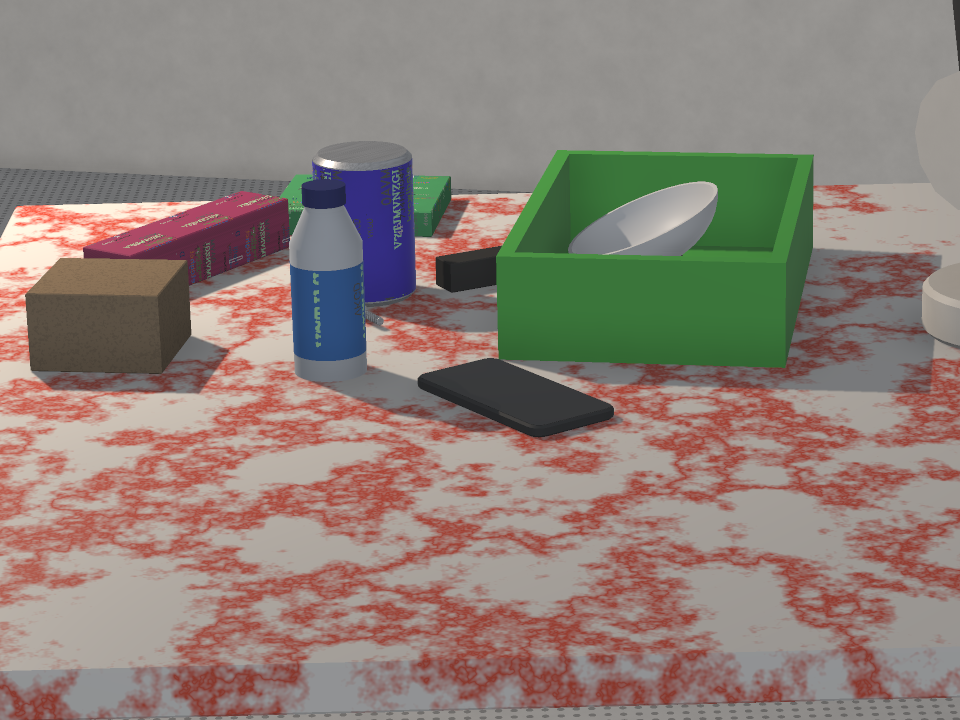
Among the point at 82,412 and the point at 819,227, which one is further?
the point at 819,227

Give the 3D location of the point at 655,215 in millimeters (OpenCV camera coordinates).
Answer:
(134, -110, 2362)

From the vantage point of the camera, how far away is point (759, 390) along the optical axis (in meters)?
2.085

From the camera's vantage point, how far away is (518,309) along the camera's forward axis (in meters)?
2.149

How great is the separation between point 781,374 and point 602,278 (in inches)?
5.49

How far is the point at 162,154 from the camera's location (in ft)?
18.993

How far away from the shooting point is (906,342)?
217.7cm

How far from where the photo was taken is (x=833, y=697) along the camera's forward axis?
1.674 meters

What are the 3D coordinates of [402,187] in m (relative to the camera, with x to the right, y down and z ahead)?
(-0.057, -0.127, 2.272)

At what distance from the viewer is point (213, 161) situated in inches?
227.02

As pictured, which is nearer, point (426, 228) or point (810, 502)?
point (810, 502)

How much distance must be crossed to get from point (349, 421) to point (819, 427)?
309mm

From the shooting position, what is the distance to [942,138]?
2.139m

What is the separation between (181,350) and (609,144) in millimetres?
3406

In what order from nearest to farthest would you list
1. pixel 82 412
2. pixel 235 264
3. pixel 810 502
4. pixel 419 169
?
pixel 810 502
pixel 82 412
pixel 235 264
pixel 419 169

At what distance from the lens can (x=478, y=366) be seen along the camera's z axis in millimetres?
2122

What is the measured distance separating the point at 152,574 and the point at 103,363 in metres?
0.385
